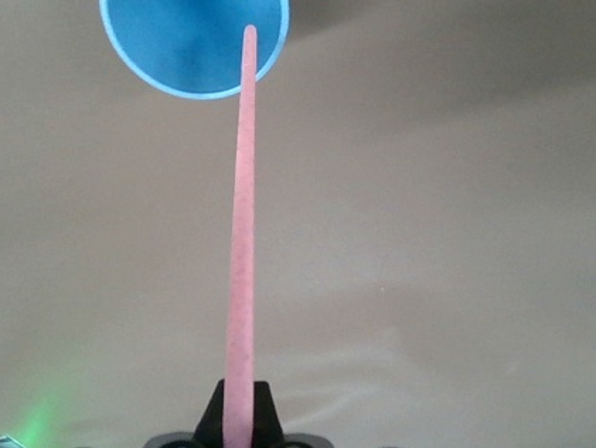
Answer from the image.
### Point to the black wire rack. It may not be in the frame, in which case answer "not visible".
not visible

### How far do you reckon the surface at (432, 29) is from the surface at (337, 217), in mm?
About 160mm

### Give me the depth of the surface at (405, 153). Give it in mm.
About 395mm

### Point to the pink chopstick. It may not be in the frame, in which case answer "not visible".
(241, 240)

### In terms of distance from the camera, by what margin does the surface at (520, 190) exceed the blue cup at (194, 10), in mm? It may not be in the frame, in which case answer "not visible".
About 126mm

